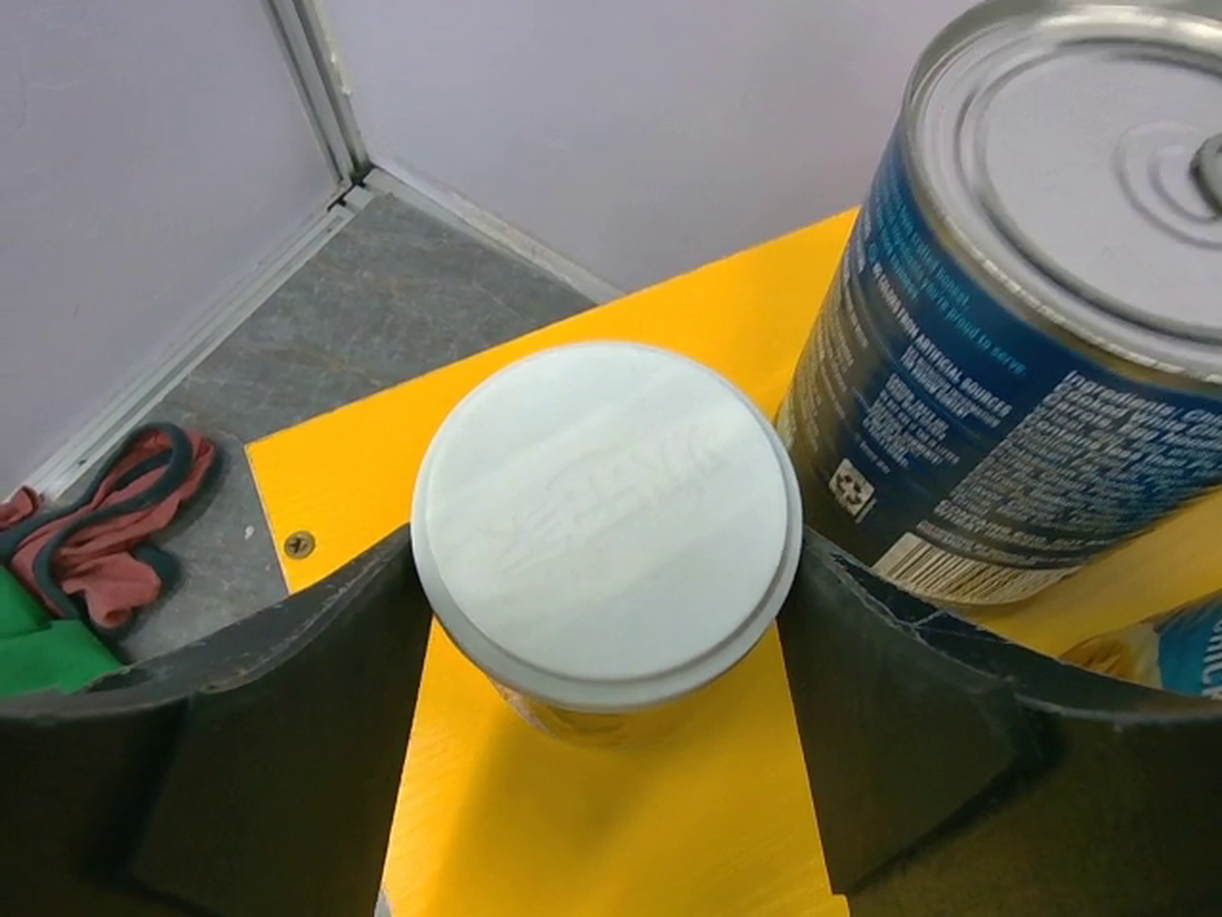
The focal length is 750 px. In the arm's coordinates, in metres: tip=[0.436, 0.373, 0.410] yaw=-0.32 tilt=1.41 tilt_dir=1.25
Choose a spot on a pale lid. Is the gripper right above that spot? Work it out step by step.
Pale lid: at (608, 514)
Where the gripper would land: (601, 544)
Offset right in the image ~ 0.000 m
Offset up in the image ~ -0.007 m, ignoring height (the point only appears above the landing spot because of the viewpoint)
Image right, in the arm's axes = (cos(yaw), sin(yaw)) = (cos(-0.32), sin(-0.32)) = (0.949, -0.315)
Image up, in the arm's axes = (-sin(yaw), cos(yaw)) = (0.315, 0.949)
Move = offset right * image right + offset up * image up = 0.000 * (0.949, -0.315) + (-0.007) * (0.315, 0.949) = (-0.002, -0.007) m
Target = tip + move = (0.436, 0.373) + (-0.002, -0.007) = (0.434, 0.366) m
Length of the move = sqrt((-0.002)**2 + (-0.007)**2) = 0.007 m
Lined up (within 0.02 m)? 0.007 < 0.02, so yes
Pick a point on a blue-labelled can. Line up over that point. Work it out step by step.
Blue-labelled can: at (1003, 405)
Where the gripper would land: (601, 544)
Offset right in the image ~ 0.060 m
Offset up in the image ~ 0.003 m
Image right, in the arm's axes = (cos(yaw), sin(yaw)) = (cos(-0.32), sin(-0.32)) = (0.949, -0.315)
Image up, in the arm's axes = (-sin(yaw), cos(yaw)) = (0.315, 0.949)
Move = offset right * image right + offset up * image up = 0.060 * (0.949, -0.315) + 0.003 * (0.315, 0.949) = (0.058, -0.016) m
Target = tip + move = (0.436, 0.373) + (0.058, -0.016) = (0.494, 0.357) m
Length of the move = sqrt(0.058**2 + (-0.016)**2) = 0.060 m
Lined up already (within 0.02 m)? 0.060 >= 0.02, so no
